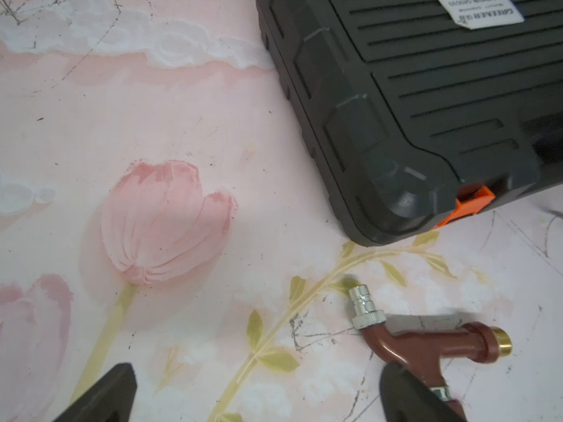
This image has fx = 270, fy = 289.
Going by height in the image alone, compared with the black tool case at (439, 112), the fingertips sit lower.
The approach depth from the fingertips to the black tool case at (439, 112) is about 14.3 cm.
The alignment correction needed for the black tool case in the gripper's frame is 13.0 cm right and 6.9 cm up.
